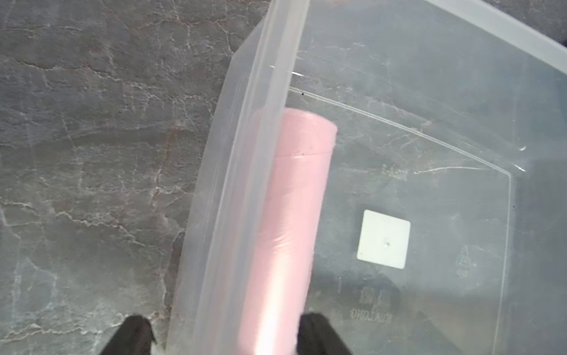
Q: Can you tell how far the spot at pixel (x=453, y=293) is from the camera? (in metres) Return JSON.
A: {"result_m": 0.286}
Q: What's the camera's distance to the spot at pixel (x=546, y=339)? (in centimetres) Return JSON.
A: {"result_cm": 34.0}
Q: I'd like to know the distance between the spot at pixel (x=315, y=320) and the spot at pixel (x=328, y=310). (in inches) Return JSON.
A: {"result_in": 5.6}
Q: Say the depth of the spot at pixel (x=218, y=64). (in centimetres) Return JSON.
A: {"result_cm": 18.9}
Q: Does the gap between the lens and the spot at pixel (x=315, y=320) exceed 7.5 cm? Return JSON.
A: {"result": true}
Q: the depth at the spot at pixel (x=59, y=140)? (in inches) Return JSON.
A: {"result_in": 5.8}
